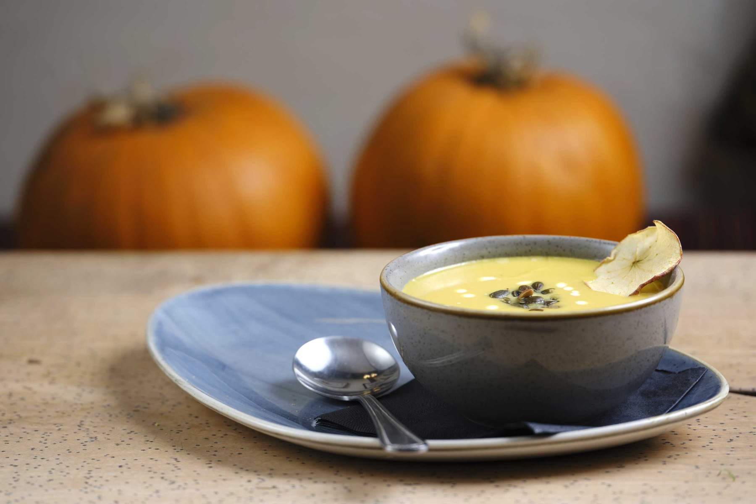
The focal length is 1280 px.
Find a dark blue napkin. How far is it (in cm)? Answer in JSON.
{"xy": [455, 426], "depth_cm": 54.1}
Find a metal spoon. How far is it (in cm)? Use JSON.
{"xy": [356, 381], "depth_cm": 58.4}
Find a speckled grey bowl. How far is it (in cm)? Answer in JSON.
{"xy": [525, 339], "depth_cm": 50.6}
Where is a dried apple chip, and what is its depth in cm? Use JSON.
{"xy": [638, 261], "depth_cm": 56.4}
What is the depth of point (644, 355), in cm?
52.3
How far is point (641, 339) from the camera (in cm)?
51.7
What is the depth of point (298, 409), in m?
0.57
